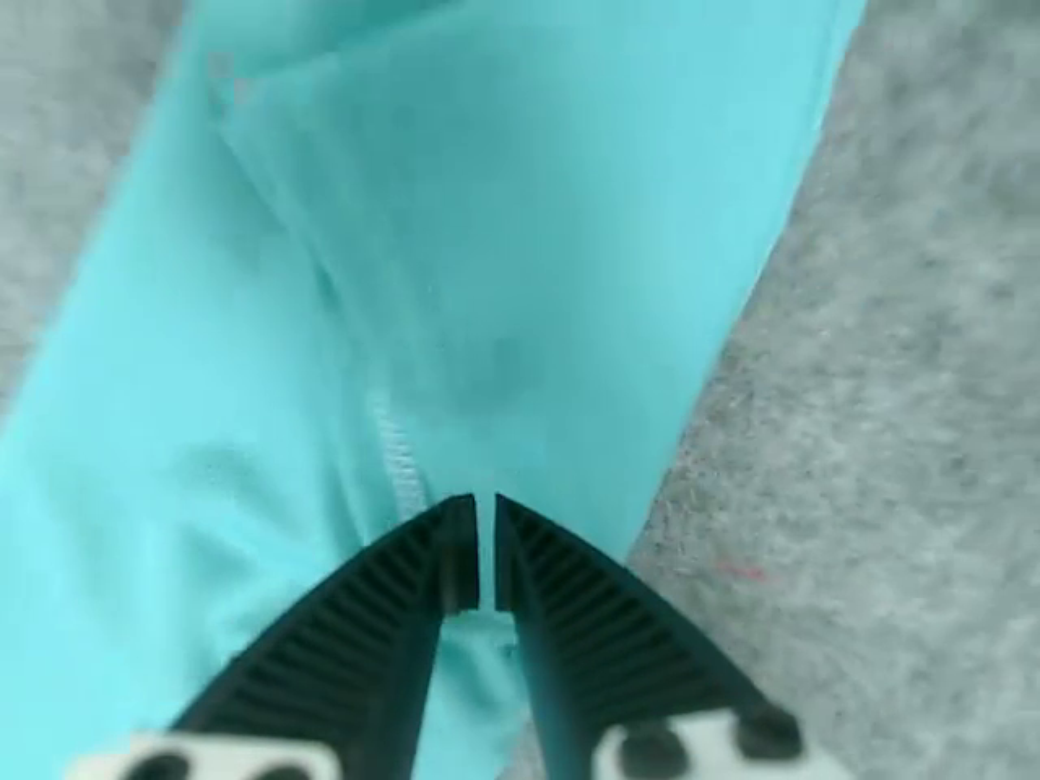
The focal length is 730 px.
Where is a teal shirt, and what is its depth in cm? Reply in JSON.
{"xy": [537, 244], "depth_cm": 14.8}
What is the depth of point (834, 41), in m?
0.143
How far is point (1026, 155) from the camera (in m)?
0.145
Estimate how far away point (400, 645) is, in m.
0.095
